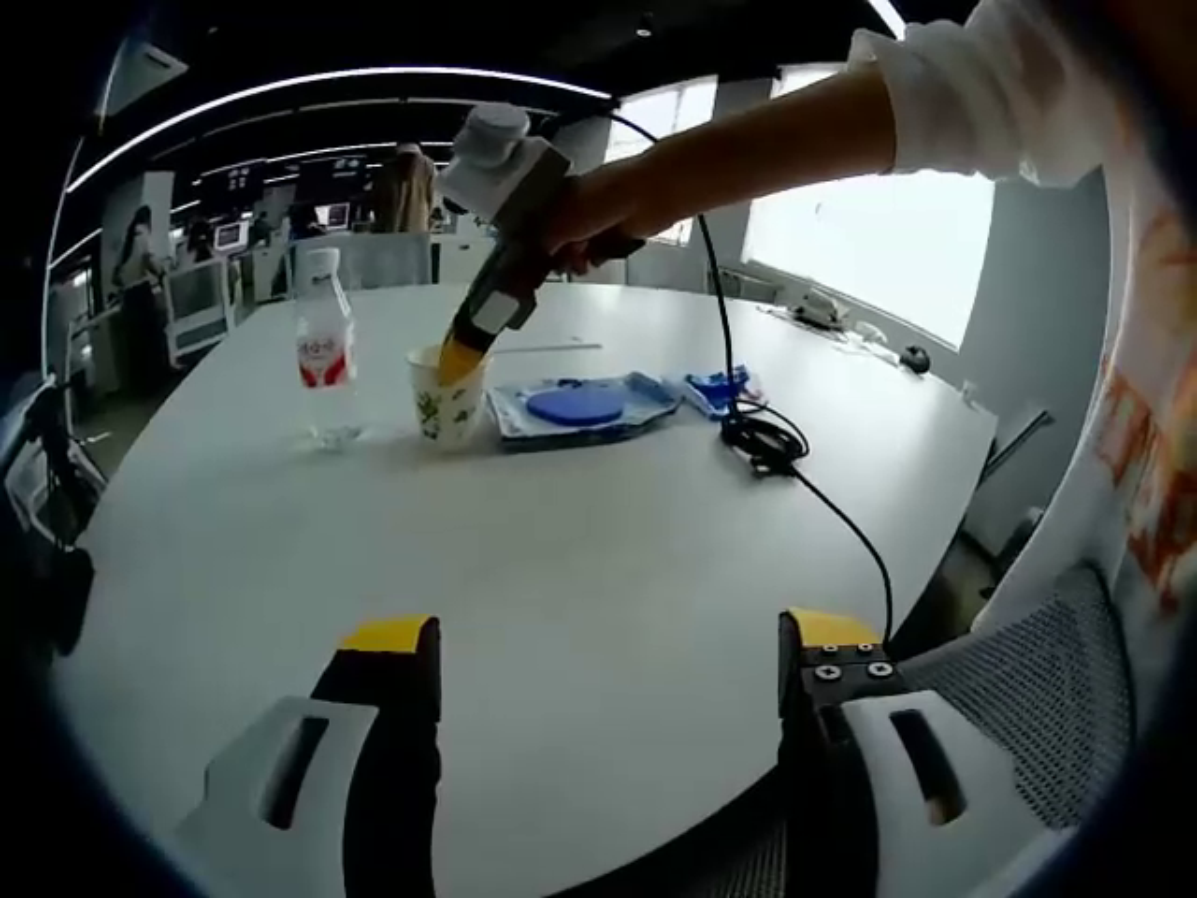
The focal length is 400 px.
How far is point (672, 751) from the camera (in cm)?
14.6
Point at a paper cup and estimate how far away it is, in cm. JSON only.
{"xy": [446, 410], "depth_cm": 30.0}
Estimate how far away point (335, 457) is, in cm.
28.8
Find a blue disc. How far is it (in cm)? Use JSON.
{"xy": [575, 406], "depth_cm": 40.9}
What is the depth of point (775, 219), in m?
2.364
